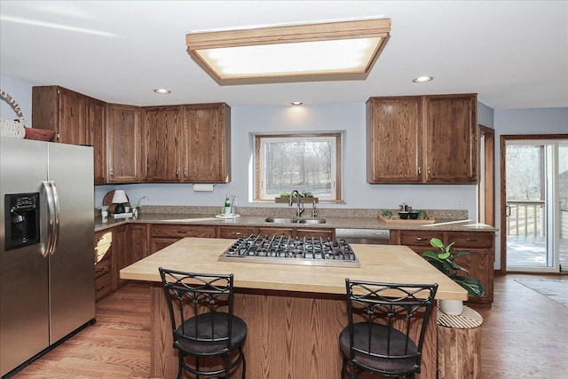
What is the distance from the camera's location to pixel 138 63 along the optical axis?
251 centimetres

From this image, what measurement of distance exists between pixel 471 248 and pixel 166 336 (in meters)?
3.07

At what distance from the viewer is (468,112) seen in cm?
342

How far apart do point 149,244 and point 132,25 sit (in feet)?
8.58

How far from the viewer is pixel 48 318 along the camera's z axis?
2363mm

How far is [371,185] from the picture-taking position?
3.98 metres

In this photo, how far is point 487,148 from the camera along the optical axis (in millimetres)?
4273

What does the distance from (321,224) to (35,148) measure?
2.69 metres

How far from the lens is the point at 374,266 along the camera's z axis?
1.81 metres

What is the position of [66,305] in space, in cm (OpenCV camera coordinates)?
(-184, 98, 254)

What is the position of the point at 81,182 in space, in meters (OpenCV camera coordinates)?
(-1.80, -0.06, 2.67)

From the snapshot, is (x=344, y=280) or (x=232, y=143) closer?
(x=344, y=280)

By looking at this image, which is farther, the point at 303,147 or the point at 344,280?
the point at 303,147

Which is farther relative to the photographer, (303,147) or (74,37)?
(303,147)

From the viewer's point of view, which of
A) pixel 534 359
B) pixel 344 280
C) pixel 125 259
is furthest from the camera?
pixel 125 259

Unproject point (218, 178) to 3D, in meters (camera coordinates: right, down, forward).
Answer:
(-0.85, -0.14, 3.89)

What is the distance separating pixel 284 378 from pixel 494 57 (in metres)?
2.86

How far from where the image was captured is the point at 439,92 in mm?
3375

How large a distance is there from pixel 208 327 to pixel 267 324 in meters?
0.41

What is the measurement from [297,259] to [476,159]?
2746 millimetres

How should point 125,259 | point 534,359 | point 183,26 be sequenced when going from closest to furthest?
point 183,26, point 534,359, point 125,259

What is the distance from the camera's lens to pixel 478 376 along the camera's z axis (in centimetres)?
192

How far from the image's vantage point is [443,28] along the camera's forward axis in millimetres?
1944
